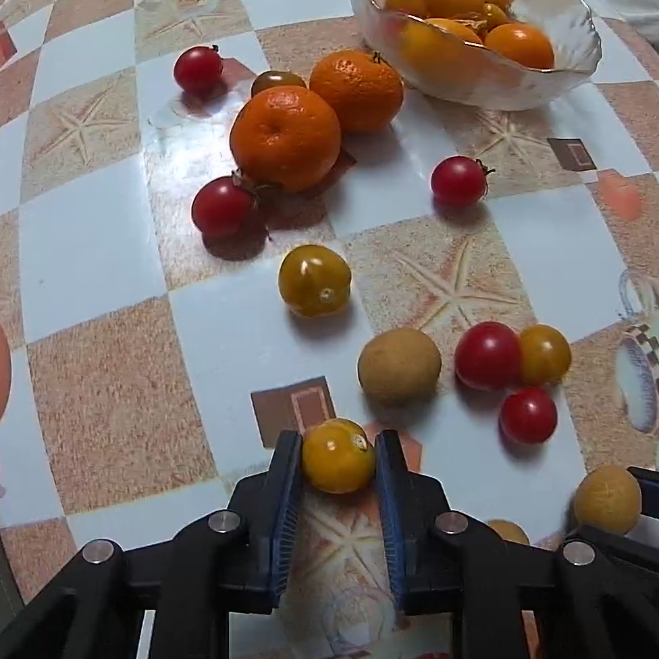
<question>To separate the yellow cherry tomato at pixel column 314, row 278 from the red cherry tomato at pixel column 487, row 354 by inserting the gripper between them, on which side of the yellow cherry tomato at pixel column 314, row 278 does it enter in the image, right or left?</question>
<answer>Right</answer>
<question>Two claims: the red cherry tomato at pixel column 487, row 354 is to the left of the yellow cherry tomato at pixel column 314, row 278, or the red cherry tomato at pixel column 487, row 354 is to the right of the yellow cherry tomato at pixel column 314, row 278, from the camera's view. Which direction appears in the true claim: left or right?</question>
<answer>Right</answer>
